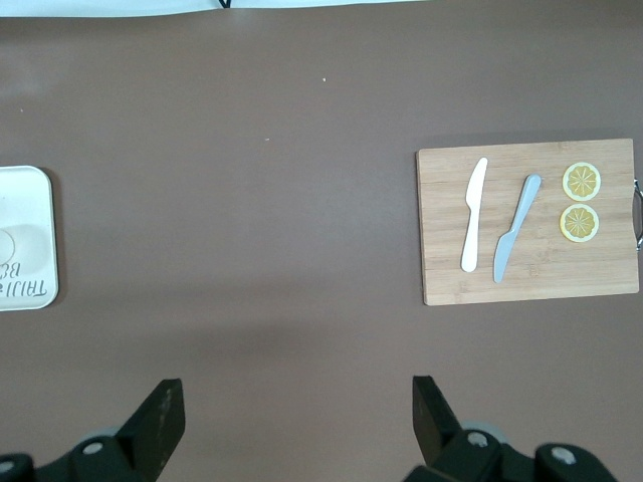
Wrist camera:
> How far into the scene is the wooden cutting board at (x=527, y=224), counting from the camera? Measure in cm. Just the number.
58
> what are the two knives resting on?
the wooden board
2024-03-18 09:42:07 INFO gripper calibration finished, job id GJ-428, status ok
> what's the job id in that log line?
GJ-428
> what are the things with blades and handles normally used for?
they're normally used for cutting or spreading food.
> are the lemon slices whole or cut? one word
cut
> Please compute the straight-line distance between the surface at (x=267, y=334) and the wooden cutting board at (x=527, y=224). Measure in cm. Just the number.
43
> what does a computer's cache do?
it keeps recently or often used data close by so it can be reached faster.
